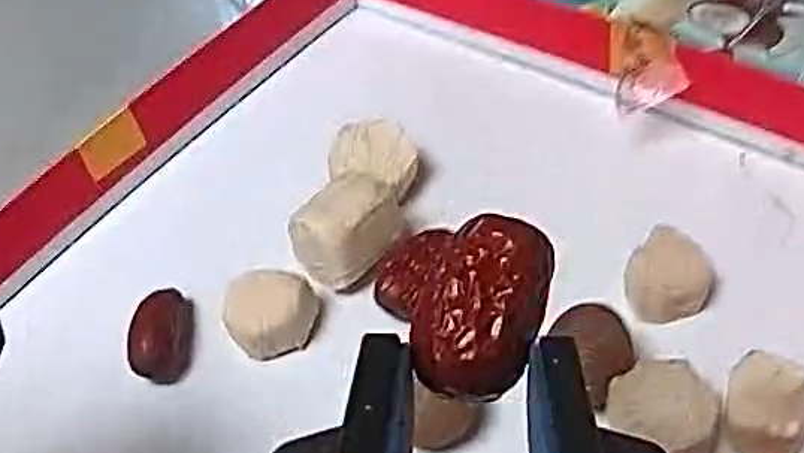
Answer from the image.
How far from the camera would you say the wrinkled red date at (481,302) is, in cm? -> 12.0 cm.
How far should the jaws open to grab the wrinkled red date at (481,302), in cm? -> 1.6 cm.
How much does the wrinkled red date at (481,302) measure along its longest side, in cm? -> 2.6 cm.
